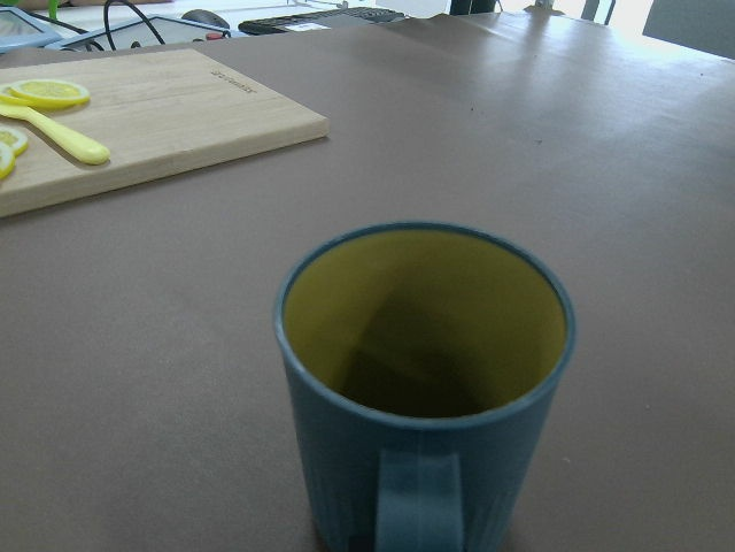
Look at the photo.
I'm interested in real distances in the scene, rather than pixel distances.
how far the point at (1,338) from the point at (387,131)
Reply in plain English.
approx 372 mm
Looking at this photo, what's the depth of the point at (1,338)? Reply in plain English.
Approximately 252 mm.
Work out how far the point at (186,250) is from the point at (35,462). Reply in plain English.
About 152 mm, straight-line.
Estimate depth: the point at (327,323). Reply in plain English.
It's 182 mm away.
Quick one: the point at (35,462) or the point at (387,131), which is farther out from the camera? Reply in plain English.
Farther: the point at (387,131)
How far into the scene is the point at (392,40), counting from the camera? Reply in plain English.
About 824 mm.
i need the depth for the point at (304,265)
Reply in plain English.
I'd estimate 162 mm.
